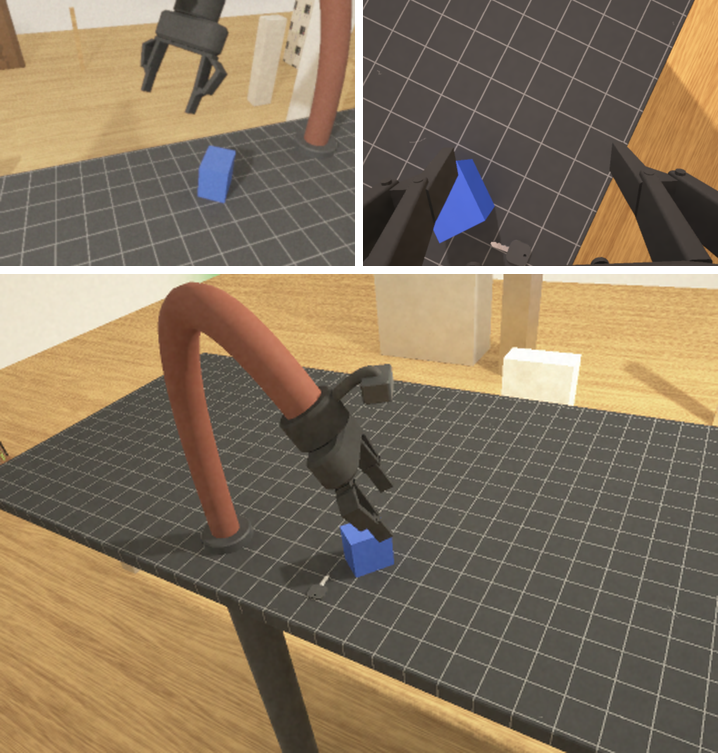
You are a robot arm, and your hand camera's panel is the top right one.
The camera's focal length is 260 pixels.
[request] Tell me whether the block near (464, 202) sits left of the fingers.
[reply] yes
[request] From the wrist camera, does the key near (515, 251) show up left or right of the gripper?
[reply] Should be left.
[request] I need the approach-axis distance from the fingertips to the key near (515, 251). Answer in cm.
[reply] It's 9.1 cm.
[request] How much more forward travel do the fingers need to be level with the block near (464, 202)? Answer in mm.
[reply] 66 mm from the fingertips.
